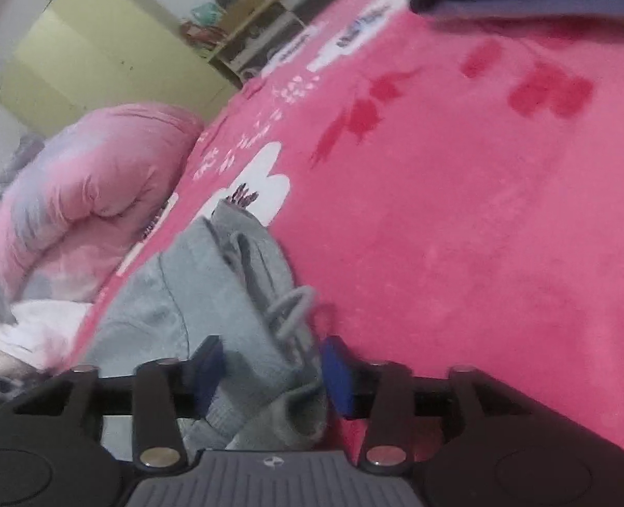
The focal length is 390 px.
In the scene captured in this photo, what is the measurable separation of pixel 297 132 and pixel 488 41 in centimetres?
24.2

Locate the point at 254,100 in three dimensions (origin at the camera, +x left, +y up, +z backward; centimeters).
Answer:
(11.1, 31.0, -73.8)

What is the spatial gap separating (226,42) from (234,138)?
1514mm

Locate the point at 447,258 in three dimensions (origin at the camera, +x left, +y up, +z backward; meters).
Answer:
(-0.059, -0.002, -0.162)

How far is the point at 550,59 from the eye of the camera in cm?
19.2

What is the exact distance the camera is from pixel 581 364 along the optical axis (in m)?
0.09

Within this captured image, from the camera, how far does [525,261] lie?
0.427 ft

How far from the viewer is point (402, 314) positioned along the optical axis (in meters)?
0.16

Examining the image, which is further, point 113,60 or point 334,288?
point 113,60

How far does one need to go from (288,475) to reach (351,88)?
16.23 inches

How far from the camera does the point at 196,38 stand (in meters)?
1.84

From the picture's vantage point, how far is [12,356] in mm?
632

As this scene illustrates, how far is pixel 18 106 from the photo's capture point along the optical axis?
5.752ft

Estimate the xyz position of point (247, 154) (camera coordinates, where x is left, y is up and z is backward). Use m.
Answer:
(0.088, 0.137, -0.523)

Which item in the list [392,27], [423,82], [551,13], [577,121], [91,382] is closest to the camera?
[91,382]

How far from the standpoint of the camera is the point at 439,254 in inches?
6.59

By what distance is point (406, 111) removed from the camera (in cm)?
28.6

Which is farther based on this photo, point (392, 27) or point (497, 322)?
point (392, 27)

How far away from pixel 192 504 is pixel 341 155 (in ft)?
0.98

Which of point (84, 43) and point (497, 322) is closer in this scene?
point (497, 322)

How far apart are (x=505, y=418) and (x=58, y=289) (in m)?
0.93

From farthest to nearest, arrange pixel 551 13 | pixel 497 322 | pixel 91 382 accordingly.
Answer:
pixel 551 13
pixel 497 322
pixel 91 382

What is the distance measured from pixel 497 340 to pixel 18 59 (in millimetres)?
2539
